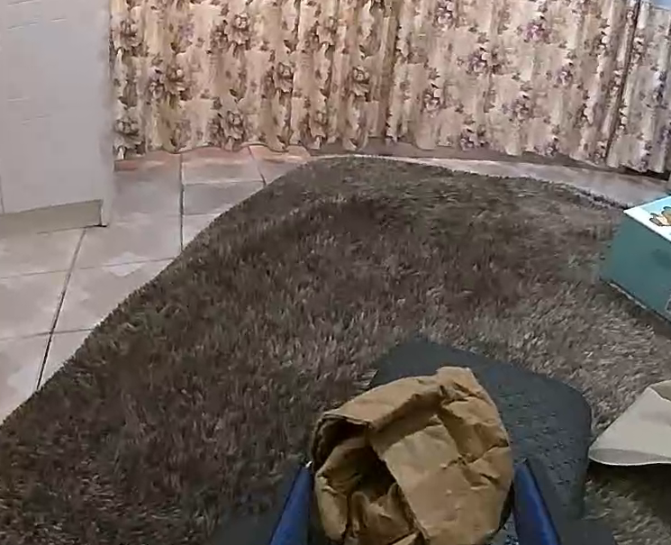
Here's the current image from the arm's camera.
<question>does the spot at pixel (467, 451) sit further than 20 cm away from the lens</question>
<answer>no</answer>
<question>depth from camera for the spot at pixel (603, 127)
Round it.</question>
<answer>259 cm</answer>
<question>What's the spatial distance between the spot at pixel (131, 227) and the spot at pixel (603, 127)? Round it.</question>
<answer>230 cm</answer>
<question>quick check: the spot at pixel (627, 165) or the spot at pixel (124, 422) closer to cam?</question>
<answer>the spot at pixel (124, 422)</answer>
<question>The spot at pixel (131, 227) and the spot at pixel (617, 471): which one is nearer to the camera?</question>
<answer>the spot at pixel (617, 471)</answer>
<question>i need the depth for the spot at pixel (193, 422)
Round it.</question>
<answer>19 cm</answer>
<question>distance the spot at pixel (617, 471) and the spot at pixel (627, 165)
Round it.</question>
<answer>300 cm</answer>
